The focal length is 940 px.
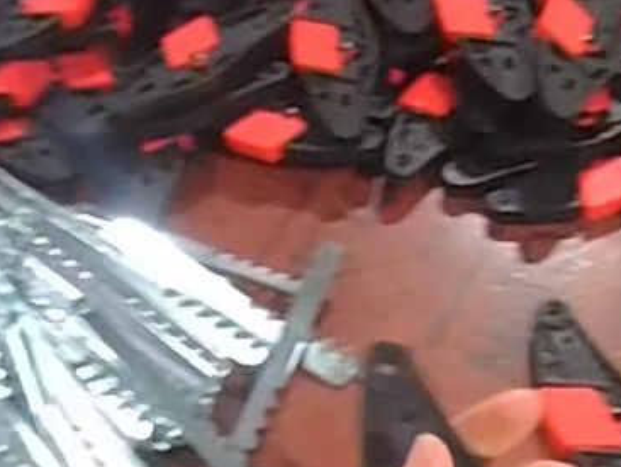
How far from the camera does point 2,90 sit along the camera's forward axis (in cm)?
55.8

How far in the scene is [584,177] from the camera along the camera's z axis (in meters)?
0.52

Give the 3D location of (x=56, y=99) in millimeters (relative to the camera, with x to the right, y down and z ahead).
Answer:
(-148, -78, 564)

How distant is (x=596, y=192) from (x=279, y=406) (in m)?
0.21

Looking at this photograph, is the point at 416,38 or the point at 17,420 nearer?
the point at 17,420

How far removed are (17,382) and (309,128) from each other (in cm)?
21.4

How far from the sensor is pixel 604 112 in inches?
20.86

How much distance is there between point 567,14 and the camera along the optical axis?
0.53m

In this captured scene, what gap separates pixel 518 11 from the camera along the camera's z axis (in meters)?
0.54

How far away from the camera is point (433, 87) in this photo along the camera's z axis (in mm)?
558

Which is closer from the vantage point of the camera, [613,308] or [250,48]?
[613,308]

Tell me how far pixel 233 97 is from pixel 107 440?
0.21 metres

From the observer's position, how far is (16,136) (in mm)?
546

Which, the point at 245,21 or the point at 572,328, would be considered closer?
the point at 572,328

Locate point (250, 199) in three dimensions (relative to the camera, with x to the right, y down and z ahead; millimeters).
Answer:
(-34, -19, 543)

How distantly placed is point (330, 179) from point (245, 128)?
0.06 meters

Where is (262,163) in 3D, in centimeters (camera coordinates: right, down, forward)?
(-2.8, -4.0, 54.8)

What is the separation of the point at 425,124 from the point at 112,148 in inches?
6.98

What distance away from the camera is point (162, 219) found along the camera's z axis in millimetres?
530

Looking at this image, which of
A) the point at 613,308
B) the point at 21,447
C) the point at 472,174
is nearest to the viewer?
the point at 21,447

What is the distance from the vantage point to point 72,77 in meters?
0.58

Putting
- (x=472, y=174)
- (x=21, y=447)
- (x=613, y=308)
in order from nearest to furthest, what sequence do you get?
(x=21, y=447) < (x=613, y=308) < (x=472, y=174)

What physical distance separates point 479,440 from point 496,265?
0.694 feet
